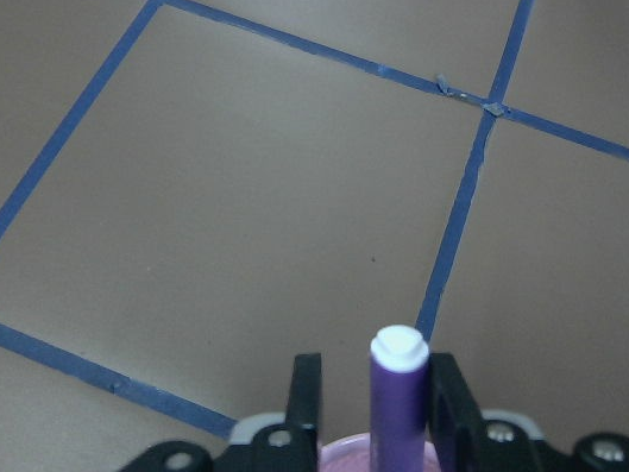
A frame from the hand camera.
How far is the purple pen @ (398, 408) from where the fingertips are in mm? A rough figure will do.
approx. 13 mm
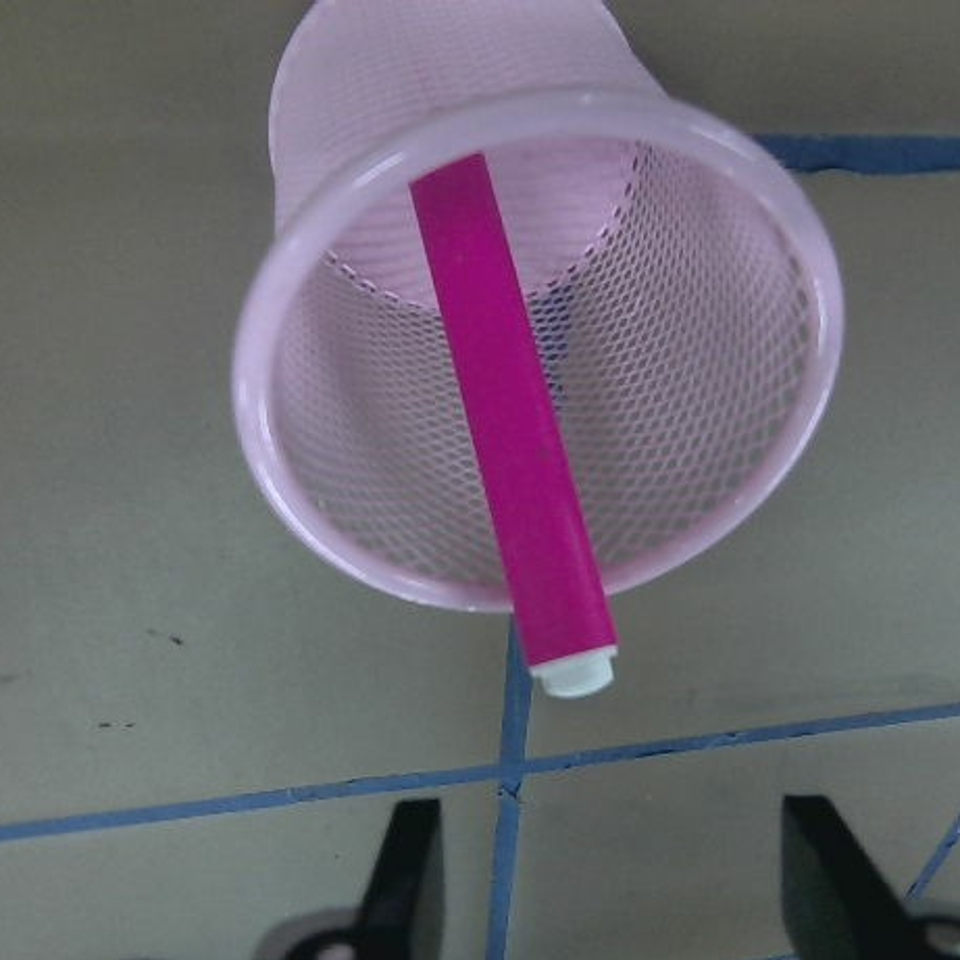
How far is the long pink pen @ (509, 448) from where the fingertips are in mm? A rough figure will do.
approx. 68 mm
